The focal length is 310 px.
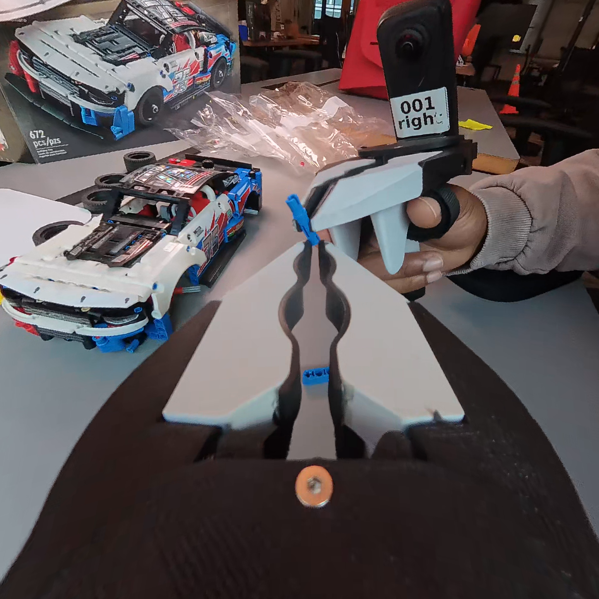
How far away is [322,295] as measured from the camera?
291 mm

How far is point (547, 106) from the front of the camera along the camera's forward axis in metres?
1.122

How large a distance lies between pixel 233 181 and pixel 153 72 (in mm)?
331

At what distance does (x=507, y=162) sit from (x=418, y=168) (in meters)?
0.560

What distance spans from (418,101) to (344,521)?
24.5 cm

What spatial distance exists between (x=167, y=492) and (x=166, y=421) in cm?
1.6

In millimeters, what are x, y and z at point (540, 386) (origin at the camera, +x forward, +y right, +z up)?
(230, 181, -64)

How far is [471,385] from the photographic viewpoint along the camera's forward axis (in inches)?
2.79

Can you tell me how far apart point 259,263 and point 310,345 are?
11.6 cm

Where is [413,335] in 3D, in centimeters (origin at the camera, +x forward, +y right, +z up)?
(8.4, 3.1, -0.9)

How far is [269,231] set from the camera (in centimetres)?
36.9

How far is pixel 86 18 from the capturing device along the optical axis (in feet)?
1.328

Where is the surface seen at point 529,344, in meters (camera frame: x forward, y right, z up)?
(0.259, 0.197, -0.037)

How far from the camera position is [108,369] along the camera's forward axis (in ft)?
0.742

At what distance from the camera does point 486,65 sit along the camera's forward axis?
3634 mm

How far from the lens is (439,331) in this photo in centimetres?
8.5

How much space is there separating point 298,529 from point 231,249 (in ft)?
0.982

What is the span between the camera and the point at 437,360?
0.077 m
